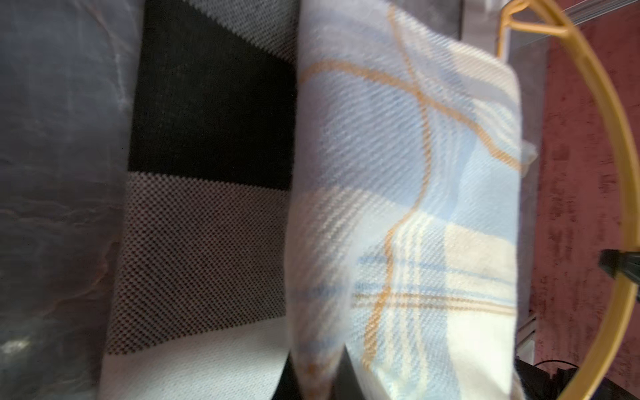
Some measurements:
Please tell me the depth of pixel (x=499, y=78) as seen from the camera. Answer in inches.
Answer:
About 6.1 in.
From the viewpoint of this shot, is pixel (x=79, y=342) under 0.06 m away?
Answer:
No.
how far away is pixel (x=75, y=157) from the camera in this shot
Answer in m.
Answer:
The camera is 0.092 m from pixel (x=75, y=157).
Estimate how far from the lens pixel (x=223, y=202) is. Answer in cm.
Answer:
That's 11.9 cm.
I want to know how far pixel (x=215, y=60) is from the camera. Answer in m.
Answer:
It's about 0.114 m away.
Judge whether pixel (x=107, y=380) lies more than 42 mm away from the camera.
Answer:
Yes.
